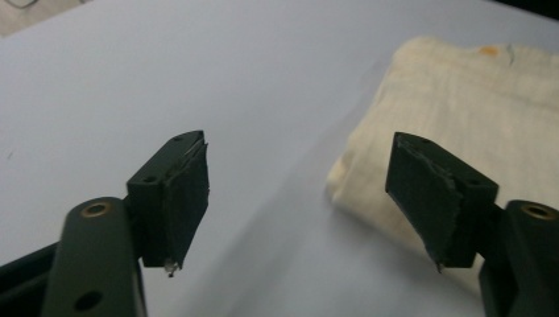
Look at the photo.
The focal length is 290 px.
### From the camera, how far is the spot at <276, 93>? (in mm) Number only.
193

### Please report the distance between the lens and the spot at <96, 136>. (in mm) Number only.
177

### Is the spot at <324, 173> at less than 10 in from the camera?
yes

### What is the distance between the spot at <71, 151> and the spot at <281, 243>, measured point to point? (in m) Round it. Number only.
0.14

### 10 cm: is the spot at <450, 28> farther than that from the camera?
yes

